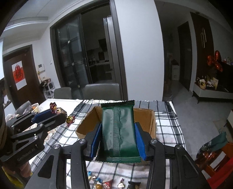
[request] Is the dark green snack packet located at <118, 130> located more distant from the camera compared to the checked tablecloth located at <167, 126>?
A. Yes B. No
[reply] B
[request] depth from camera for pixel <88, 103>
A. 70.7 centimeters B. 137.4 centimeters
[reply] A
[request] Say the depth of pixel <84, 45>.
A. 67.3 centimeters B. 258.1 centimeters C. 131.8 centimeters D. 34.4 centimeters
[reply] C
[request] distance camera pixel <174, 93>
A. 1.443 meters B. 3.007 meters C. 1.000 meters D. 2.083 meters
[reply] D
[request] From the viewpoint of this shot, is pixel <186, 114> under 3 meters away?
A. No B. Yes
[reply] B
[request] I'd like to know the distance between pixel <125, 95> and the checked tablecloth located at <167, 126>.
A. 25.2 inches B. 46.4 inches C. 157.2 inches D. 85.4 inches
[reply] B
